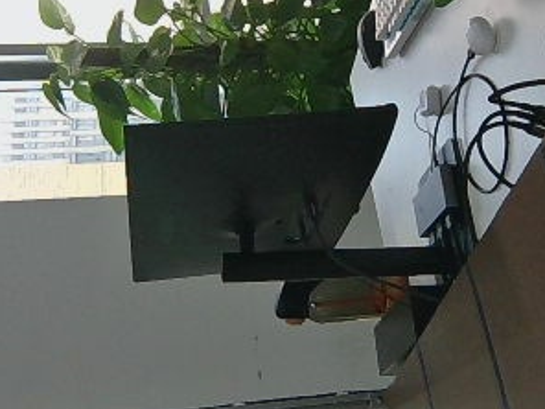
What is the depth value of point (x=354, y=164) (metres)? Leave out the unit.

1.075

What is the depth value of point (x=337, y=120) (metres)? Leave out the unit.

0.987

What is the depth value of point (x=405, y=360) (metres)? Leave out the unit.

1.231

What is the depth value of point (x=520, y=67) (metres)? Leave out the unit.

0.973

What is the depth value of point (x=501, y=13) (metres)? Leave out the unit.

1.010

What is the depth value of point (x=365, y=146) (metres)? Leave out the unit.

1.044

